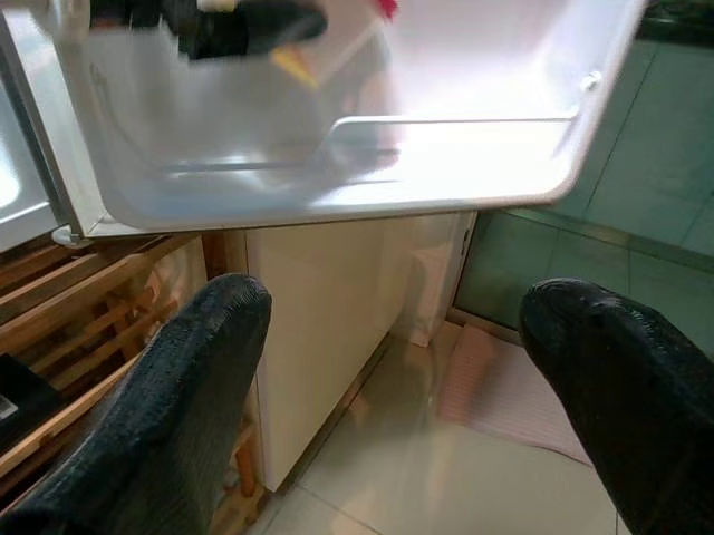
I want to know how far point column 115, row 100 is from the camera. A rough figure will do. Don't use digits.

two hundred forty-nine millimetres

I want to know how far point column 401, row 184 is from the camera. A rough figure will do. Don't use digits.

two hundred ninety-three millimetres

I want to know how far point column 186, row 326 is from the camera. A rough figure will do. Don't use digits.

seventy-one millimetres

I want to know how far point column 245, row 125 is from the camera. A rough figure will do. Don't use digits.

two hundred seventy-nine millimetres

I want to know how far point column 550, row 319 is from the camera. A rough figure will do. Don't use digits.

eighty-eight millimetres

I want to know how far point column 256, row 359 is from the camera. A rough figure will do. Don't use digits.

ninety-seven millimetres

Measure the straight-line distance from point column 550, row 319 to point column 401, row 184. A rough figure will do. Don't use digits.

two hundred fourteen millimetres

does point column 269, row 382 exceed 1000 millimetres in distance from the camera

no

